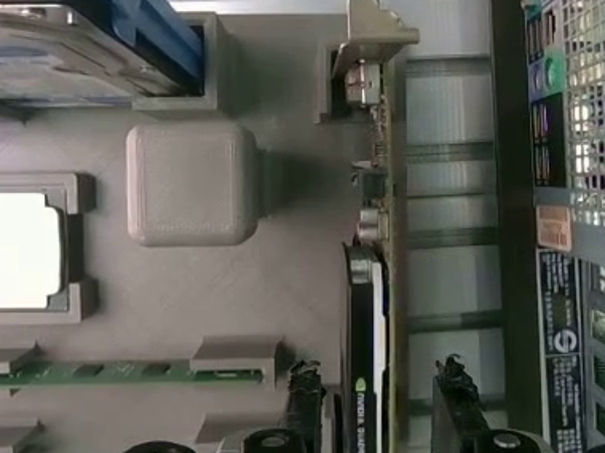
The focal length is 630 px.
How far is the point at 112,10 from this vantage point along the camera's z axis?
152mm

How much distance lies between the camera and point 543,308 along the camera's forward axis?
27.2 cm

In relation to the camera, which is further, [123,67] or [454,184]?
[454,184]

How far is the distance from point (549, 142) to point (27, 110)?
0.225 metres

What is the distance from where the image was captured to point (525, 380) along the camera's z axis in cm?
27.7

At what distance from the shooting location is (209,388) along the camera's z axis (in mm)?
293

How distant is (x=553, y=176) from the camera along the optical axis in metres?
0.244

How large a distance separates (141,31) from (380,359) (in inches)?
5.01

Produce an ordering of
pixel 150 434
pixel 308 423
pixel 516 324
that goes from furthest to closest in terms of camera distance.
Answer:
pixel 150 434 → pixel 516 324 → pixel 308 423

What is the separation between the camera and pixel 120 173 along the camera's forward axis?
289 millimetres

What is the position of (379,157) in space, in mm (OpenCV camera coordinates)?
(27, -24, 214)

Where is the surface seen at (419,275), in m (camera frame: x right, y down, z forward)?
(0.055, 0.023, 0.293)

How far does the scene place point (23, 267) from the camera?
0.909ft

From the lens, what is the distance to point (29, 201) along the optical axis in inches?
10.89

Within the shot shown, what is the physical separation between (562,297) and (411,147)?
9.5 cm

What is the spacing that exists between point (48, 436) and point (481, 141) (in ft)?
0.791

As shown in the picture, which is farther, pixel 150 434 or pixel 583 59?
pixel 150 434
